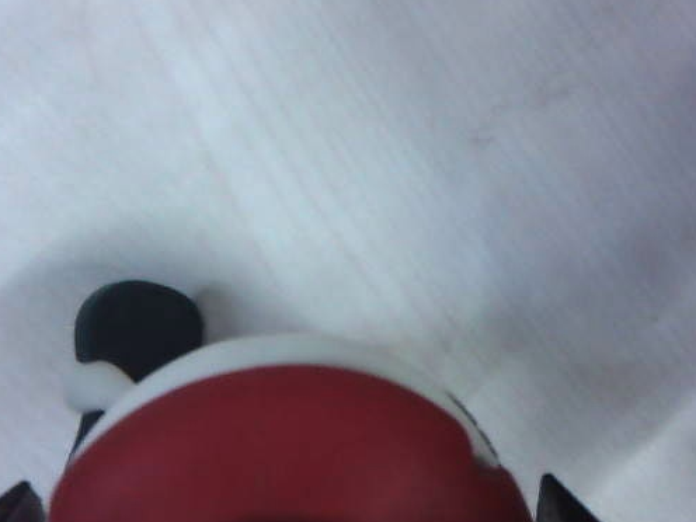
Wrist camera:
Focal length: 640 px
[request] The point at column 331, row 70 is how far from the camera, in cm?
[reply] 13.5 cm
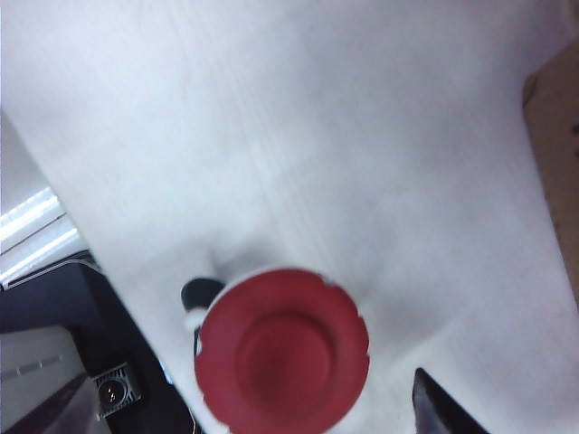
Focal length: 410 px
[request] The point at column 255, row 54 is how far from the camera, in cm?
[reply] 22.8 cm
